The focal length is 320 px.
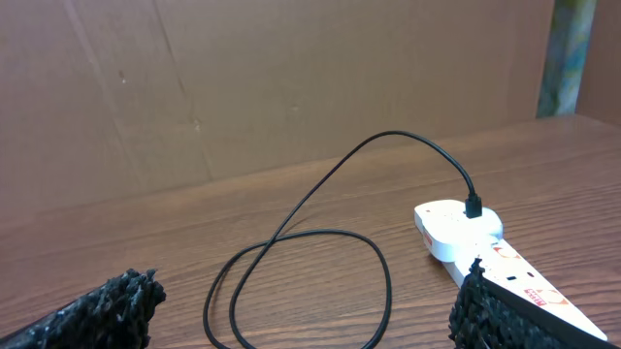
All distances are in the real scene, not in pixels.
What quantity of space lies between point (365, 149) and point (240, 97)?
0.263 metres

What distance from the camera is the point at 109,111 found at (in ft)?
1.902

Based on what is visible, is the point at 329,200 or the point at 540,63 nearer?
the point at 329,200

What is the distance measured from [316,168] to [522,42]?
1.447 feet

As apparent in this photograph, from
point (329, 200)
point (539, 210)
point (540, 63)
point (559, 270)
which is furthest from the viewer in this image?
point (540, 63)

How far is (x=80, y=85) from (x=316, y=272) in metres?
0.537

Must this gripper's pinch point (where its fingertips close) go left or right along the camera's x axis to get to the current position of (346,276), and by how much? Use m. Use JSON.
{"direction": "right", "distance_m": 0.043}

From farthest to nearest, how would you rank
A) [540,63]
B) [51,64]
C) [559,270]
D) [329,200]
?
[540,63], [51,64], [329,200], [559,270]

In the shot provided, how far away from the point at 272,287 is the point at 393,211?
0.638ft

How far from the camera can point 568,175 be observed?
1.433 feet

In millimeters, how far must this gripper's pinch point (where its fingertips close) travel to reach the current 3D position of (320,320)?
232

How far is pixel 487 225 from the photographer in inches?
11.60

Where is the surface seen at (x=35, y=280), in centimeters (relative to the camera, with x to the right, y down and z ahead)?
(-38.7, 15.3, 44.3)

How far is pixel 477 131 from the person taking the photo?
631 mm

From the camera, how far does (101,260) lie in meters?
0.458

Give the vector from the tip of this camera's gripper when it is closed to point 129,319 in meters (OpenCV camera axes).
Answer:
(-0.047, 0.004, -0.013)

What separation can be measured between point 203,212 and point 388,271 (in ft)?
1.077

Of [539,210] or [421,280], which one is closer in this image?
[421,280]

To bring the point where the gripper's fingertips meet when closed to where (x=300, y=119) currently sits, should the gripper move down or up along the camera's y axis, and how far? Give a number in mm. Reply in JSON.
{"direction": "up", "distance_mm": 137}

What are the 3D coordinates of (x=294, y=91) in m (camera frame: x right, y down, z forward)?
(-0.024, -0.151, 0.584)

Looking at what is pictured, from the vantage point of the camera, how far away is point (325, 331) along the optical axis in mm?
289

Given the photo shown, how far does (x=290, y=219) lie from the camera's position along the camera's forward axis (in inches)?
18.30

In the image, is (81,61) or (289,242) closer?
(289,242)

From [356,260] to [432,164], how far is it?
260 mm

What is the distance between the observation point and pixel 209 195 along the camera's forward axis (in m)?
0.588

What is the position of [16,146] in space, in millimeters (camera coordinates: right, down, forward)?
(-558, -50, 596)

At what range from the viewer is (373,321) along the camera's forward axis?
29.0cm
